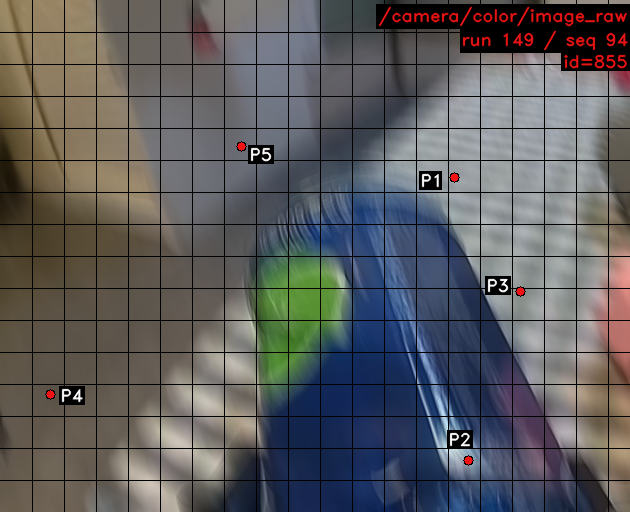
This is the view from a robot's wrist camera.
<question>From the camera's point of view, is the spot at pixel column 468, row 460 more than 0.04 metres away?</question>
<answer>Yep.</answer>
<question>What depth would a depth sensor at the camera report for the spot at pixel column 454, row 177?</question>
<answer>0.253 metres, roughly.</answer>
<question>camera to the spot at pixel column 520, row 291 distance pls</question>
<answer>Approximately 0.177 metres.</answer>
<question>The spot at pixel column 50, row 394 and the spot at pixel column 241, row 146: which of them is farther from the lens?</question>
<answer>I'd go with the spot at pixel column 241, row 146.</answer>
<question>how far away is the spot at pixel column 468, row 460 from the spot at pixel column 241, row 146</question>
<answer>Approximately 1.326 metres.</answer>
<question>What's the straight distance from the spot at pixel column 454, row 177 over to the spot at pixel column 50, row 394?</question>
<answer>It comes to 0.961 metres.</answer>
